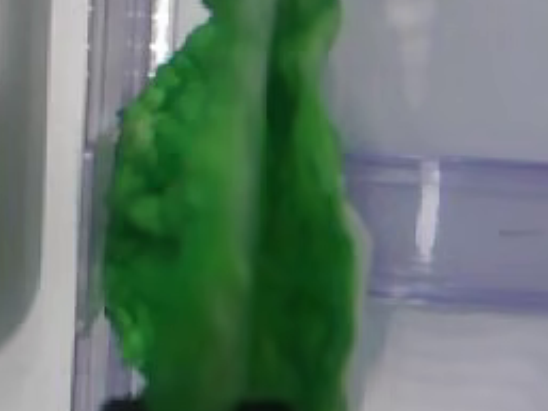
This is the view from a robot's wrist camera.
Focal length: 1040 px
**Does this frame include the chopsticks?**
No

**Say which is nearer to the lens: the spot at (246, 392) or the spot at (544, 194).**
The spot at (246, 392) is the nearer one.

**lettuce visible?**
Yes

**Determine the distance from the spot at (382, 301) to the spot at (527, 130). I need it in inches.**
It's about 1.9 in.

